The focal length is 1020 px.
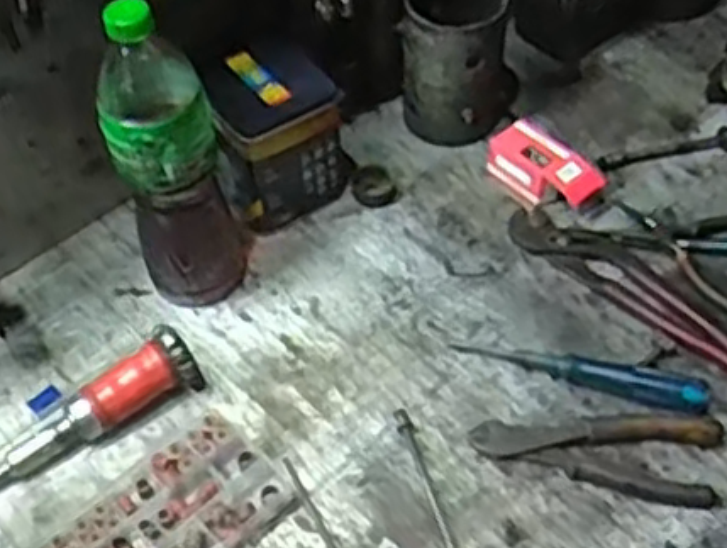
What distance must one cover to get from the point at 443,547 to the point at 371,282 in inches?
9.59

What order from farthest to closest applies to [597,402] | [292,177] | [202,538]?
[292,177]
[597,402]
[202,538]

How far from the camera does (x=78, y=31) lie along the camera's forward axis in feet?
2.63

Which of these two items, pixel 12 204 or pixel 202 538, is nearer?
pixel 202 538

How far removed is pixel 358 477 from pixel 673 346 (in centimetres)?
26.9

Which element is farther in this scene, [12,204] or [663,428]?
[12,204]

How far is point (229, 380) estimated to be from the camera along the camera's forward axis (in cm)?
80.5

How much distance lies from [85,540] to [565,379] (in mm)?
376

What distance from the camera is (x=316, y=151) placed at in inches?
34.44

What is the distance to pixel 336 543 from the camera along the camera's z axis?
0.71 m

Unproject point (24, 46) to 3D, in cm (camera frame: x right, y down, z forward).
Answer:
(-25.2, -16.9, 75.3)

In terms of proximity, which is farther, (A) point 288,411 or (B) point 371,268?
(B) point 371,268

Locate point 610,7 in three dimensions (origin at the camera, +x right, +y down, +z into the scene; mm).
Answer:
(245, -263, 1035)

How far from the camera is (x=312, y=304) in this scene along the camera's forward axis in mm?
854

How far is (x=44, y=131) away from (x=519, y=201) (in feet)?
1.35

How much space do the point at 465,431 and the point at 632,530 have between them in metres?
0.14

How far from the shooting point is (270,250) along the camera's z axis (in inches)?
35.23

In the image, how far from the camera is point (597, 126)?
99.2cm

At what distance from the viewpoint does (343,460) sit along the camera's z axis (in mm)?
759

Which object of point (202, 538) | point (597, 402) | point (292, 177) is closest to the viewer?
point (202, 538)

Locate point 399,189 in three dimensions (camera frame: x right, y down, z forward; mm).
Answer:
(32, -77, 936)

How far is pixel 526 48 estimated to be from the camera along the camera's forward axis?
1.05 metres

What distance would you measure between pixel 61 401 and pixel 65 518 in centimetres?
9.6
